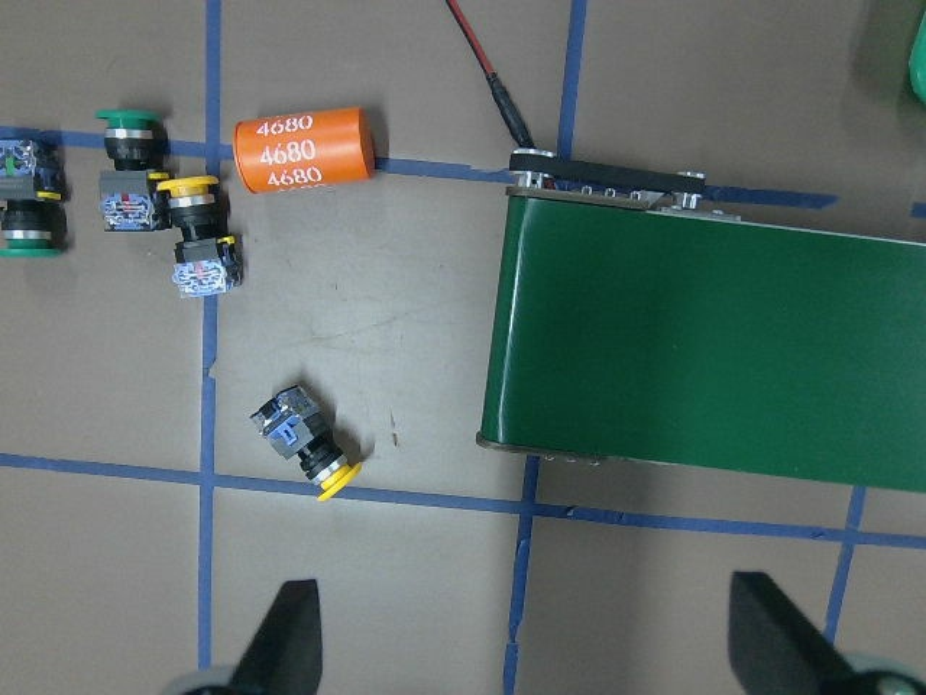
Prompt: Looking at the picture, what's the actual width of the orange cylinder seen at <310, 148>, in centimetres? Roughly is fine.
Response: That'd be about 4 cm.

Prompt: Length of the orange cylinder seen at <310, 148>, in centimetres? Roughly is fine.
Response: I'd say 9 cm.

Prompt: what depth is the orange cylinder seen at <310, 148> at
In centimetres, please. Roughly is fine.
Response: Somewhere near 41 cm.

